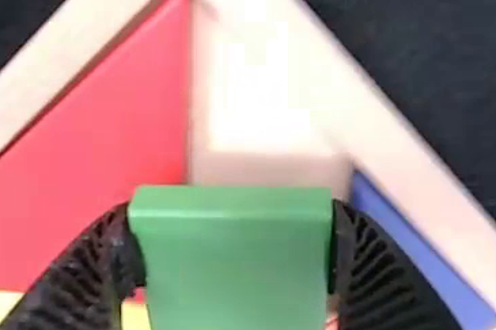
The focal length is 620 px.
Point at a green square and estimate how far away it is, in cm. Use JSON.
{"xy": [234, 254], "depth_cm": 12.4}
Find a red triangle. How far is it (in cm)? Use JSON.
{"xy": [113, 137], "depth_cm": 13.0}
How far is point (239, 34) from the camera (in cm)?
11.8
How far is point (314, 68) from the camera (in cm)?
12.0
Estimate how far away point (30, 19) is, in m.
0.12
